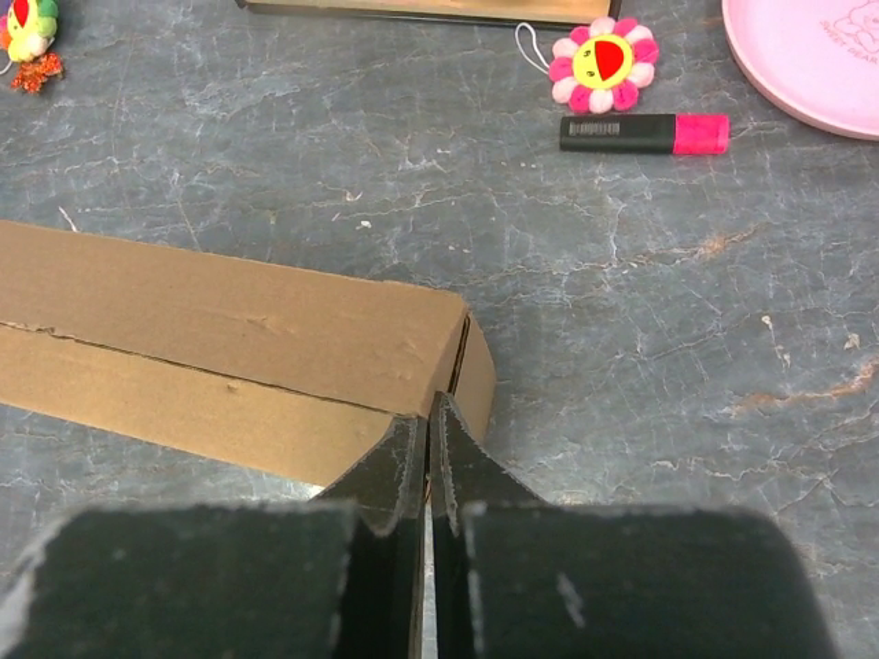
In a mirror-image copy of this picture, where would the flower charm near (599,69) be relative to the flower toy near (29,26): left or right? left
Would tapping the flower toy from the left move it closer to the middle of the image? yes
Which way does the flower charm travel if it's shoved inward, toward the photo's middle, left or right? left
